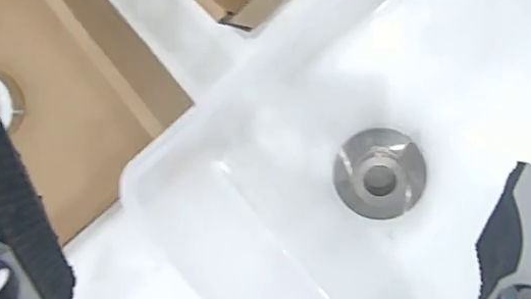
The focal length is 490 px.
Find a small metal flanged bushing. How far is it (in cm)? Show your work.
Position in the image: (380, 170)
Edges: (333, 174), (426, 174)
Apparent size = 426 − 333 = 93 px
True size ≈ 5.4 cm
Distance = focal length × true size / apparent size = 490 × 5.4 / 93 = 28.5 cm
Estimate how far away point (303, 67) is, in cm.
30.3
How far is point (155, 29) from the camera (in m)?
0.320
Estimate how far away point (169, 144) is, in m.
0.225
